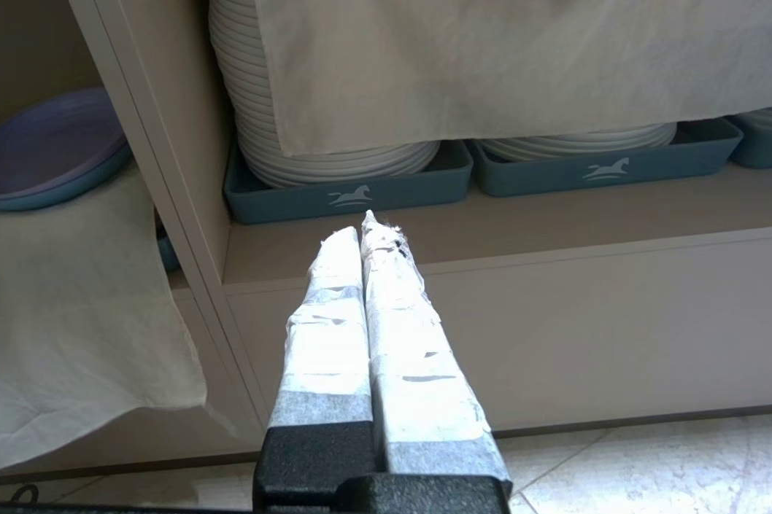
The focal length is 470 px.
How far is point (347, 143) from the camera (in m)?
0.434
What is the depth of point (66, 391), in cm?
46.2
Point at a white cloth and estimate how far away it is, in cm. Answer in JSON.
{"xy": [22, 340], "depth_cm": 44.3}
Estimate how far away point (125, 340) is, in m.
0.453
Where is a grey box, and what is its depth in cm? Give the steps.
Position in the image: (694, 157)
Endpoints: (475, 169), (735, 146)
Size in pixels = √((735 - 475)² + (169 - 146)²) = 261 px
True size ≈ 26.0 cm
Distance from the camera = focal length × true size / size in pixels = 470 × 26.0 / 261 = 46.8 cm
